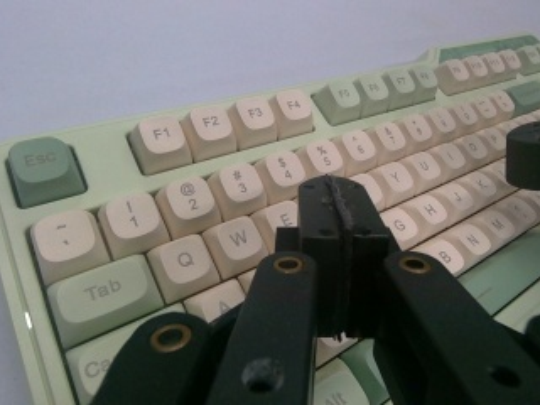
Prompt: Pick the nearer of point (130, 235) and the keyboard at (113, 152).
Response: Point (130, 235).

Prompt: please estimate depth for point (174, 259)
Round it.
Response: 11 centimeters.

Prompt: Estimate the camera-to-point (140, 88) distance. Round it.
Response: 20 centimeters.

